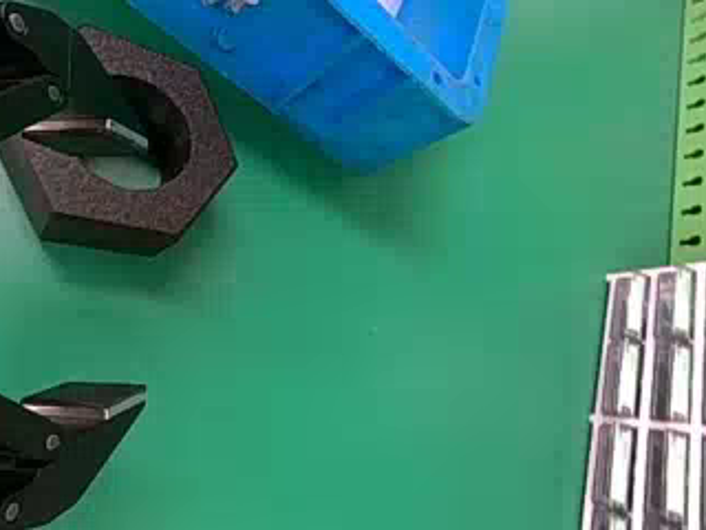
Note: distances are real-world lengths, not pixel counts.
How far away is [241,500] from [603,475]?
13.84 inches

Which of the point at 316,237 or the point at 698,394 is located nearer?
the point at 316,237

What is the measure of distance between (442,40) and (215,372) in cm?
24.2

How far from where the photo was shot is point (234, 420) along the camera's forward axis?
0.261 m

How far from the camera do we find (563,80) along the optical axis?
0.544m

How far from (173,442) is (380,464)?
140 mm

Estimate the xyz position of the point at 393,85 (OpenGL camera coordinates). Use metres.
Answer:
(0.021, 0.093, -0.247)

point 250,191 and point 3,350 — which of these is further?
point 250,191

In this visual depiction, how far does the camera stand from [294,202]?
0.304 m

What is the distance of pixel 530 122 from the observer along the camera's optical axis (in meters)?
0.488

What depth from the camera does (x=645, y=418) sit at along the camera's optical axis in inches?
17.18

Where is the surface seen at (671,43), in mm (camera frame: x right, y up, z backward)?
(530, 370, -788)

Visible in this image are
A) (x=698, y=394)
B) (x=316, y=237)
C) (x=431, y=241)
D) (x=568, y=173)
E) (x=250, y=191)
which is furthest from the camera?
(x=568, y=173)

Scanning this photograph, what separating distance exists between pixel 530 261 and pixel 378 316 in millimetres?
197

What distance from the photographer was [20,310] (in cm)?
20.9

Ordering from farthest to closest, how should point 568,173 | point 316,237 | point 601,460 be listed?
point 568,173
point 601,460
point 316,237

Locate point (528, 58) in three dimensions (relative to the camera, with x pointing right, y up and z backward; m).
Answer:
(0.185, 0.219, -0.504)

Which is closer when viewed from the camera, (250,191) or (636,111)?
(250,191)

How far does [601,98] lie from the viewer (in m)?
0.595

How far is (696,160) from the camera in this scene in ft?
2.266

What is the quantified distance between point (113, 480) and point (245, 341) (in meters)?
0.092

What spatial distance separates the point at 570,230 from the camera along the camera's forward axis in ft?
1.654

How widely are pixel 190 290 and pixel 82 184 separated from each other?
0.283 feet
